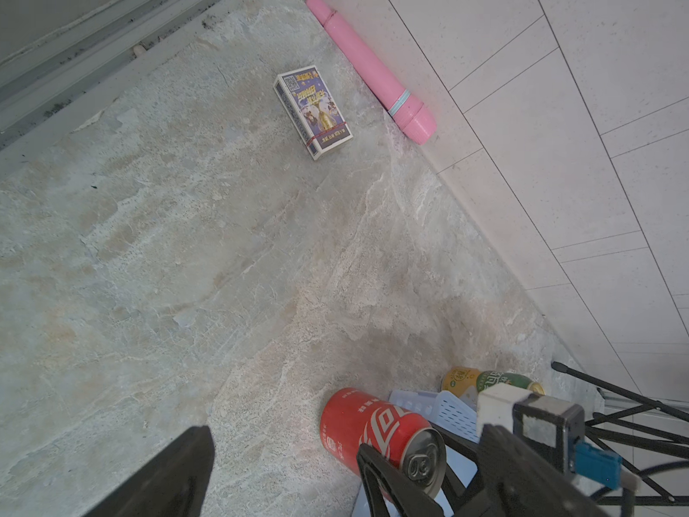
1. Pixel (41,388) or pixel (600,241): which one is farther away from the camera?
Pixel (600,241).
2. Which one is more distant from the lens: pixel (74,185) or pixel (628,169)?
Pixel (628,169).
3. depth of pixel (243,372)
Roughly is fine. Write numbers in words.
Twenty-six centimetres.
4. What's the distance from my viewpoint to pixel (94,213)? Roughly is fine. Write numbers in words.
Twenty-two centimetres.
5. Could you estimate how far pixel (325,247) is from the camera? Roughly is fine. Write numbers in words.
Thirty-three centimetres.
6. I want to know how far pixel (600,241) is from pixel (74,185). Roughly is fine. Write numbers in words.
Sixty-six centimetres.
